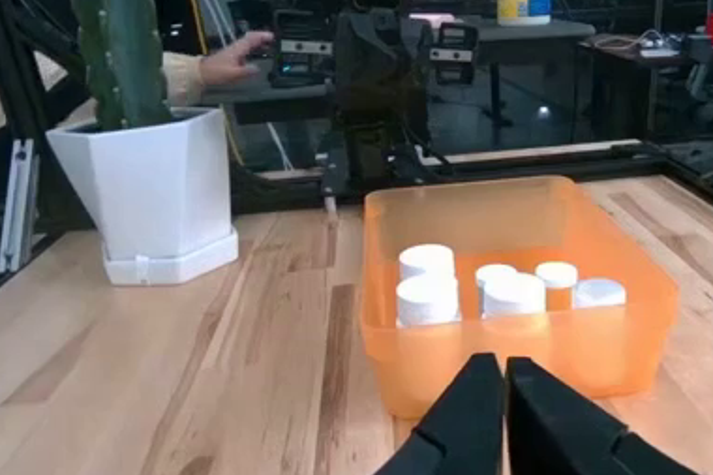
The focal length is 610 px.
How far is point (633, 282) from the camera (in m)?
0.407
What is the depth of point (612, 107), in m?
2.755
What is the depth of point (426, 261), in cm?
37.2
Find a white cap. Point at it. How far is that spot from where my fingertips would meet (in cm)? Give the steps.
Where the fingertips would meet: at (507, 378), depth: about 10.9 cm
White cap: at (597, 291), depth: about 36.8 cm
Ahead = object depth - fingertip depth = 36.8 - 10.9 = 25.9 cm
Right of the fingertips: about 8.0 cm
Down from the fingertips: about -0.8 cm
Distance = sqrt(ahead^2 + right^2 + down^2) = sqrt(25.9^2 + 8.0^2 + (-0.8)^2) = 27.1 cm
